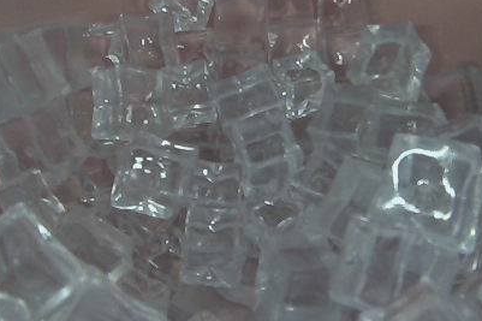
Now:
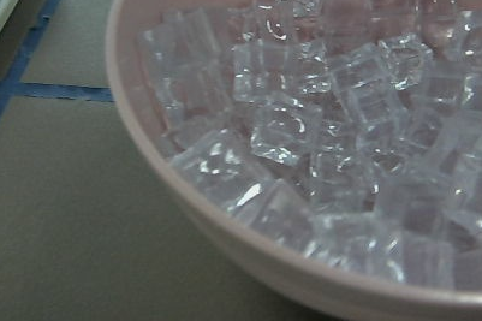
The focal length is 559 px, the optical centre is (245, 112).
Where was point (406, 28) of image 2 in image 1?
[308, 43]
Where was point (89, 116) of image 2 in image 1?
out of view
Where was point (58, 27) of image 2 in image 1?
out of view
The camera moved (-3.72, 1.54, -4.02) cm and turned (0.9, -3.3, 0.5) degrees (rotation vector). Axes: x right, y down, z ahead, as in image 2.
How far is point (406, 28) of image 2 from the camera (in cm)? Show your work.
Same point in image 1: (308, 43)
Lens distortion: small
With the camera's turn undone = (308, 43) rotated by (-0.9, 3.3, -0.5) degrees = (340, 51)
Disparity in x = 340 - 406 = -66 px
Pixels from centre = 340 - 245 = 95 px
Depth = (focal length · move right - pixels from centre · move ahead) / disparity = (559 · (-3.72) - 95 · (-4.02)) / (-66) = (-2079.48 - (-381.9)) / (-66) = -1697.58 / (-66) = 25.7 cm
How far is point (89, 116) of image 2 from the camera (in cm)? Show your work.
Same point in image 1: out of view, so can't triangulate
Depth ≈ 28.8 cm
